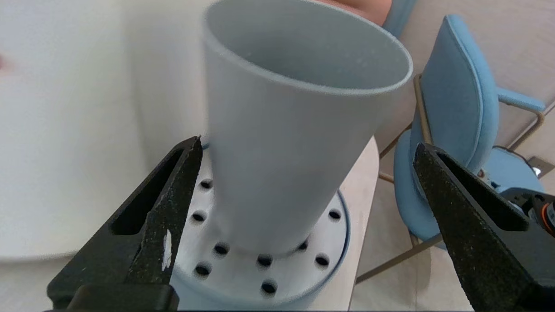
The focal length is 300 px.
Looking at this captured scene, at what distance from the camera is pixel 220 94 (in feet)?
0.331

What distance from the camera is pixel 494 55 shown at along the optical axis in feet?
3.081

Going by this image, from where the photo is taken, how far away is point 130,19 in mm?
118

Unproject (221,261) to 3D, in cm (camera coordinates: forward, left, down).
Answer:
(15.8, 3.0, 5.7)

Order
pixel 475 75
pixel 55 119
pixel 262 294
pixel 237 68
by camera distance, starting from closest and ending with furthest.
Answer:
1. pixel 237 68
2. pixel 55 119
3. pixel 262 294
4. pixel 475 75

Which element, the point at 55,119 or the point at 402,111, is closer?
the point at 55,119

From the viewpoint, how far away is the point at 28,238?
0.157 meters

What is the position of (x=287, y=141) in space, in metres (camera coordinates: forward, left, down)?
(0.100, -0.003, -0.005)

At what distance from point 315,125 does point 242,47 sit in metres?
0.063

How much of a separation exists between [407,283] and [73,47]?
1196mm

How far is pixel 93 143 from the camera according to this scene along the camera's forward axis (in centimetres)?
13.6

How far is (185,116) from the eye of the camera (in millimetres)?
184

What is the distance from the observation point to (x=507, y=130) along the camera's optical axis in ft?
3.465

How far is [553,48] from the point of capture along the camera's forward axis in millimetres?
877

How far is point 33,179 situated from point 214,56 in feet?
0.349

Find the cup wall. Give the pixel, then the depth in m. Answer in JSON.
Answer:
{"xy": [286, 164], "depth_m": 0.109}

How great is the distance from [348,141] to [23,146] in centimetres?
12.9

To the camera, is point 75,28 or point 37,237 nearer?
point 75,28
